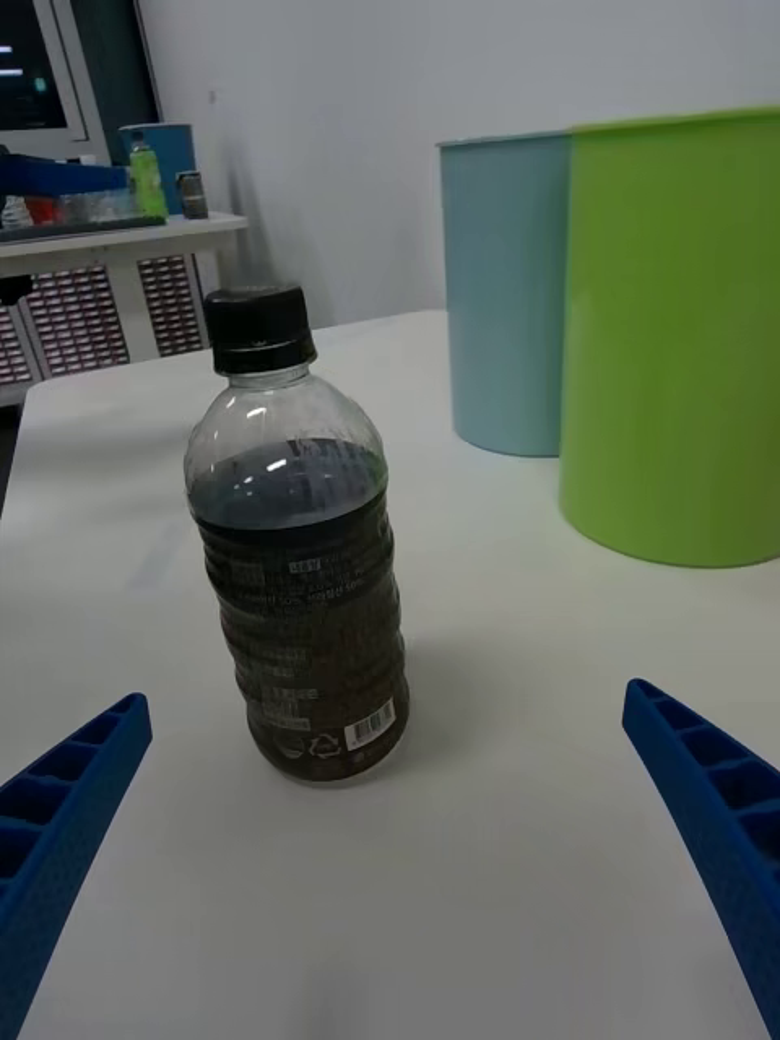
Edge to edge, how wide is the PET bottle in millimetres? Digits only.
64
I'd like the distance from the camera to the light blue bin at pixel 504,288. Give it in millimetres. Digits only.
448
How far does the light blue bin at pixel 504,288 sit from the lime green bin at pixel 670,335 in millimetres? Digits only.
167
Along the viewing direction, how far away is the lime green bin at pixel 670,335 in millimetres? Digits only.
309
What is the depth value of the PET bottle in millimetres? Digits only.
207
